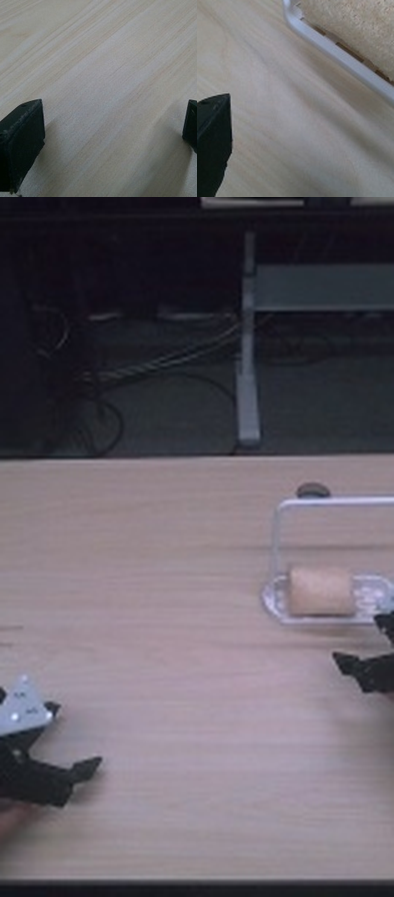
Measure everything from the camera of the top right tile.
Tell me the distance between the point at (293,35) and the sponge @ (379,3).
Around 0.072m.
What's the depth of the point at (279,193) in this frame?
Around 0.138m.
Check which of the sponge @ (379,3) and the point at (229,69) is farther from the camera.
The point at (229,69).
What's the depth of the point at (293,35) in this frame?
Around 0.185m.
The point at (252,131) or the point at (206,55): which one is nearer the camera?
The point at (252,131).
Estimate the camera's range to the point at (211,55).
Around 0.176m.
How far away does the point at (261,30) sit from the point where this was shot?
Around 0.186m.
